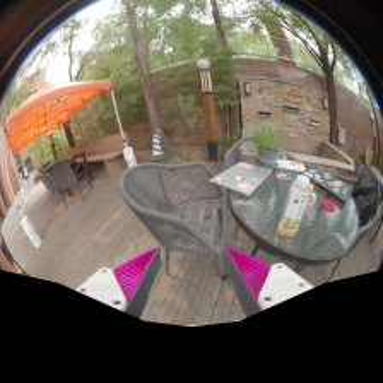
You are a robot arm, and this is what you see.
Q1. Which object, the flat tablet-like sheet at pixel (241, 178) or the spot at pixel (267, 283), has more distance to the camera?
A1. flat tablet-like sheet at pixel (241, 178)

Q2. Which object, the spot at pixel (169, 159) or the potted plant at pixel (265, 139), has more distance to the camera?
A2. spot at pixel (169, 159)

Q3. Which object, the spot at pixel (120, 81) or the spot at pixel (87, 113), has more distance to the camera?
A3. spot at pixel (87, 113)

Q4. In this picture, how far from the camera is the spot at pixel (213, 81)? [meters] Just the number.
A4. 2.27

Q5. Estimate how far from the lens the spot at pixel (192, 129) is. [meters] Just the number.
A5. 3.23

